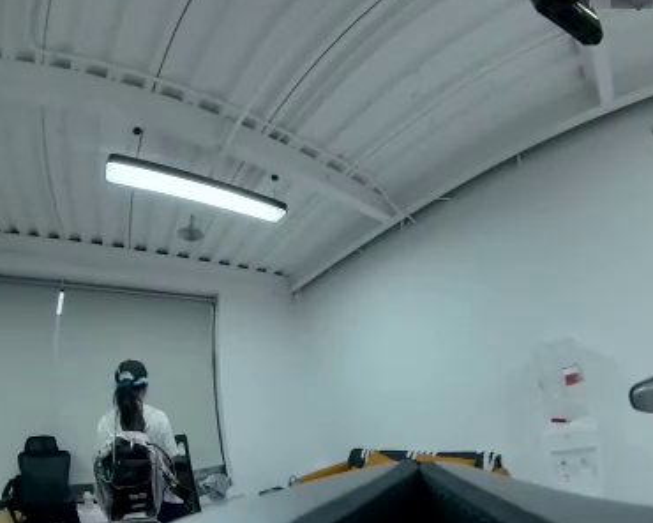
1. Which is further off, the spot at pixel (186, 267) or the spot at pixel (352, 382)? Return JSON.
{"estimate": "spot at pixel (186, 267)"}
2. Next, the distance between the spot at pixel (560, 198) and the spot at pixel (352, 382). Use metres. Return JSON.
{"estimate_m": 2.63}
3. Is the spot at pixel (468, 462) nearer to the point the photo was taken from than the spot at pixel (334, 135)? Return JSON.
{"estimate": true}
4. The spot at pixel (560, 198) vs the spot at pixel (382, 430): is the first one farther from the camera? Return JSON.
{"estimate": false}
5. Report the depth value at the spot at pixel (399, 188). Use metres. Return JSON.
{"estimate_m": 2.49}
